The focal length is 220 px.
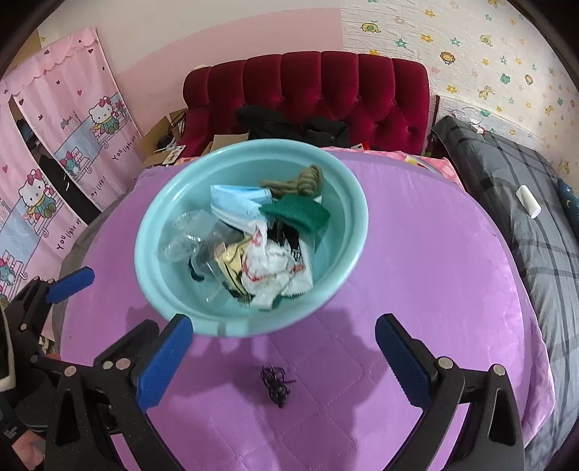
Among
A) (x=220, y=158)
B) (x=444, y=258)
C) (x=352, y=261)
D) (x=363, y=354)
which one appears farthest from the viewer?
(x=220, y=158)

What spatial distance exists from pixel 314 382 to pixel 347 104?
1056mm

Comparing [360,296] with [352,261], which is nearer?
[352,261]

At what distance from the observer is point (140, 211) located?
393 mm

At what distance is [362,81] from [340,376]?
1093 millimetres

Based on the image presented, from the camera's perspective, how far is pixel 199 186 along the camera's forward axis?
0.306 meters

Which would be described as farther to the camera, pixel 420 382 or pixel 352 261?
pixel 352 261

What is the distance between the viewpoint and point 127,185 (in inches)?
45.72

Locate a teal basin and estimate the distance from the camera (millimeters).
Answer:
[144,253], 223 millimeters

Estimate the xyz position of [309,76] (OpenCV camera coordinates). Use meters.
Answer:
(0.109, -0.789, 0.778)

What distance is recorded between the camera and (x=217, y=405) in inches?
8.17

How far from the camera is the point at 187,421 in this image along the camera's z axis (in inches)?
7.72

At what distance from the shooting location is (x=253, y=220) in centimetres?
25.2

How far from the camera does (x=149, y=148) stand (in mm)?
1008

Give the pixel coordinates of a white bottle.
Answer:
(528,201)

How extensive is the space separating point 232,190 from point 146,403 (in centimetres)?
25.4

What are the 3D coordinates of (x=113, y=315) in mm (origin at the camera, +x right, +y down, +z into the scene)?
(-289, 107, 279)

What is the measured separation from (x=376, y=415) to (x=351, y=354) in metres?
0.079

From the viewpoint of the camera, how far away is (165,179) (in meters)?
0.433
